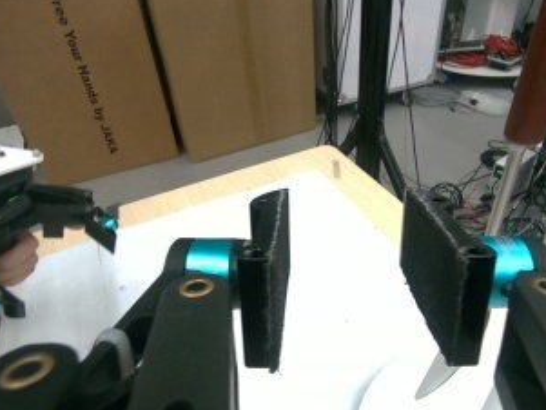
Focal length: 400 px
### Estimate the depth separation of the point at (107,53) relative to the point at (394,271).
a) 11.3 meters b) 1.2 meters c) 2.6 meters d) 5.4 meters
b) 1.2 meters

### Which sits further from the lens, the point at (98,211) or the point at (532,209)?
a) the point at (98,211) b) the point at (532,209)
b) the point at (532,209)

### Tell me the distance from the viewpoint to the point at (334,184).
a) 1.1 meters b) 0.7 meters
b) 0.7 meters

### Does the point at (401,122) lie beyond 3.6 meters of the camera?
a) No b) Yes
a) No

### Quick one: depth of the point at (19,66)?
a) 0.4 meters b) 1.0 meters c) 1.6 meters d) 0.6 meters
c) 1.6 meters

